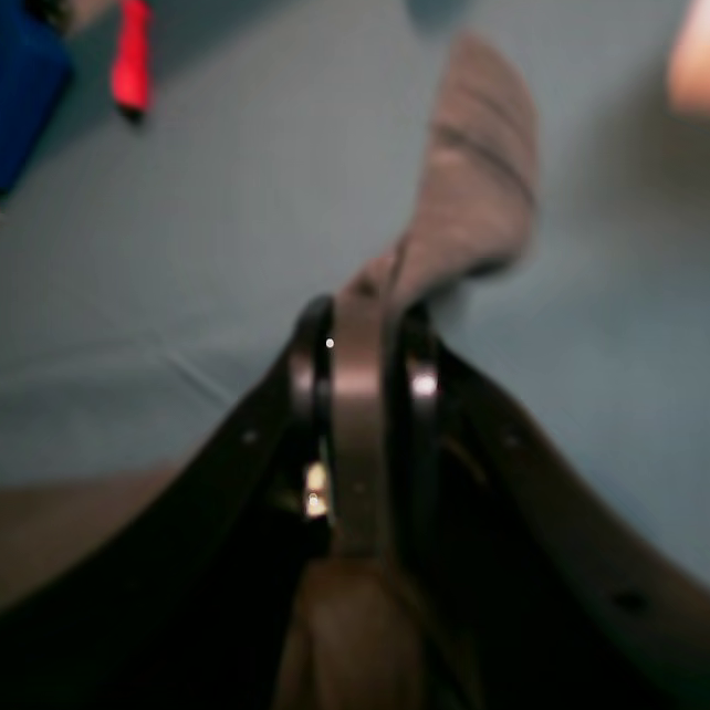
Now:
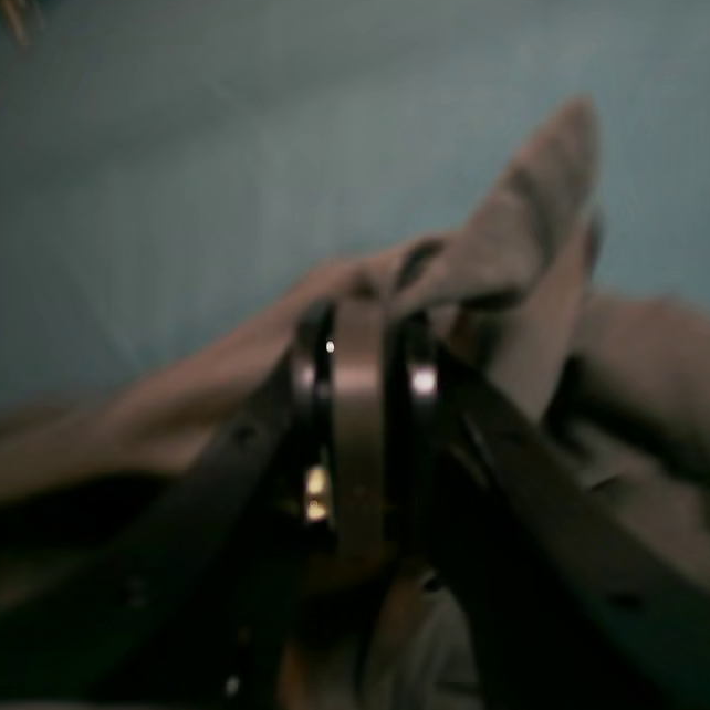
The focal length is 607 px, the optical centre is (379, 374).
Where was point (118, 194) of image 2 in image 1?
[96, 453]
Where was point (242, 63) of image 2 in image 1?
[228, 319]
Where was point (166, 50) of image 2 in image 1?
[139, 283]
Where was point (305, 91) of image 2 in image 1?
hidden
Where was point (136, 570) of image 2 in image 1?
on the gripper
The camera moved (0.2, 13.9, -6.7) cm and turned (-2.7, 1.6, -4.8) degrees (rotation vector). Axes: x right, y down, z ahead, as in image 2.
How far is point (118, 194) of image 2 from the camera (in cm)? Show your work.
Match in image 1: (96, 453)
Lens distortion: small
With the camera's turn undone = (96, 453) rotated by (2.7, -1.6, 4.8) degrees = (72, 400)
Shift in y = 400 - 194 = 206 px
Pixels from centre = 400 - 374 = 26 px
Depth = (focal length × move down - pixels from centre × move ahead) / shift = (607 × 13.9 - 26 × (-6.7)) / 206 = (8437.3 - (-174.2)) / 206 = 8611.5 / 206 = 41.8 cm
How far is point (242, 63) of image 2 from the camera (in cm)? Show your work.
Match in image 1: (228, 319)
Lens distortion: small
With the camera's turn undone = (228, 319) rotated by (2.7, -1.6, 4.8) degrees = (215, 276)
Shift in y = 276 - 63 = 213 px
Pixels from centre = 276 - 374 = -98 px
Depth = (focal length × move down - pixels from centre × move ahead) / shift = (607 × 13.9 - (-98) × (-6.7)) / 213 = (8437.3 - 656.6) / 213 = 7780.7 / 213 = 36.5 cm
